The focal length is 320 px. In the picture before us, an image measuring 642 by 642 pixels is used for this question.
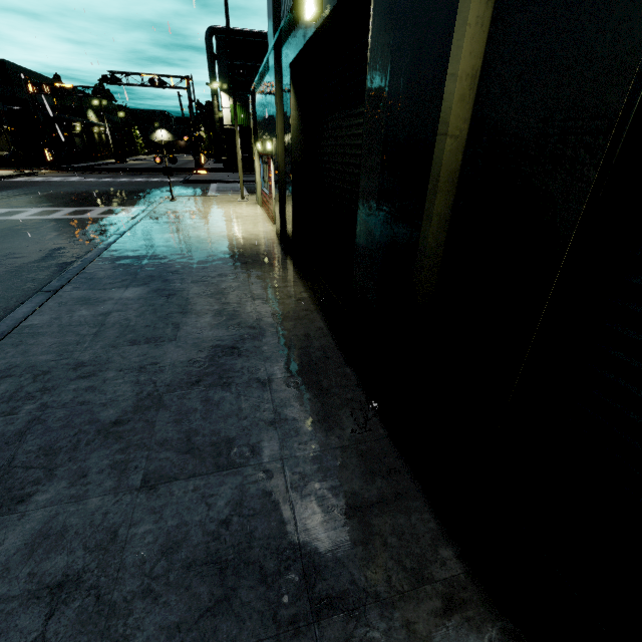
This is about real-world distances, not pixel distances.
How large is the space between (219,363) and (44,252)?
9074 millimetres

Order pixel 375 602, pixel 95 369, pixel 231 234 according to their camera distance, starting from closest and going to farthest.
pixel 375 602, pixel 95 369, pixel 231 234

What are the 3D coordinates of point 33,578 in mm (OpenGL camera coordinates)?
(-1962, -1757, -2191)

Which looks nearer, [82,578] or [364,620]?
[364,620]

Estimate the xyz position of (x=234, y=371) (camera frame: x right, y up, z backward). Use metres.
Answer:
(-1.16, -0.67, -4.27)

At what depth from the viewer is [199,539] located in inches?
95.9

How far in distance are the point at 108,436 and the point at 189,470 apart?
3.36ft

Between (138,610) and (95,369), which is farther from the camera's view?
(95,369)

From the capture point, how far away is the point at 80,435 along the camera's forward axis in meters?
3.27

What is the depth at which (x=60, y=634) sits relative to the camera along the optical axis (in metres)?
1.94

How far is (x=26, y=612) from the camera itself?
2.03 meters

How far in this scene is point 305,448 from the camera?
320 cm

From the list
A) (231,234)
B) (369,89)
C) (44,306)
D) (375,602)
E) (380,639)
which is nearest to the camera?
(380,639)

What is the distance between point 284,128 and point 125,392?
8.02m

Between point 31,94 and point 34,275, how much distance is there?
4661 centimetres

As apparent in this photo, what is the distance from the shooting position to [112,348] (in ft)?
15.4

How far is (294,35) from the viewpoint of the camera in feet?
22.1

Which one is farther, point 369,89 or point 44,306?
point 44,306

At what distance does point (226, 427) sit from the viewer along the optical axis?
341cm

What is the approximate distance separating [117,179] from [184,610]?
38.2 meters

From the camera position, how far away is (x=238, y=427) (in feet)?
11.2

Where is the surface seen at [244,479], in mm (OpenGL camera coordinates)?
(-689, -1427, -2881)

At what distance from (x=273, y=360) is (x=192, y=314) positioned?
2.12m
